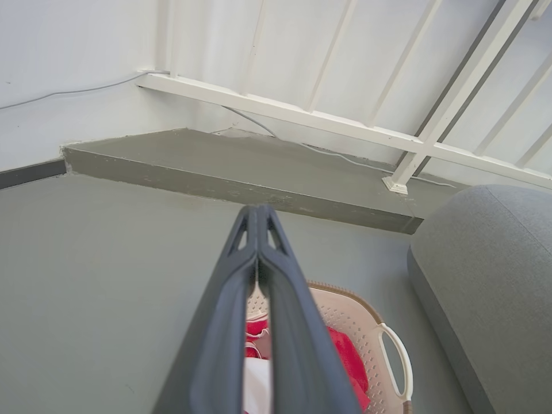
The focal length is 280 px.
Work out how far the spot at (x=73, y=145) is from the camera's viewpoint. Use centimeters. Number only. 64.9
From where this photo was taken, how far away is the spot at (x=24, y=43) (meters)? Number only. 0.454
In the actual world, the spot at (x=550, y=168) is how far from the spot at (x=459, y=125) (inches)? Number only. 13.4
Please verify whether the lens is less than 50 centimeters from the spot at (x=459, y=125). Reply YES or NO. NO
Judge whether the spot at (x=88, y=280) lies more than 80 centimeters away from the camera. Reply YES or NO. NO
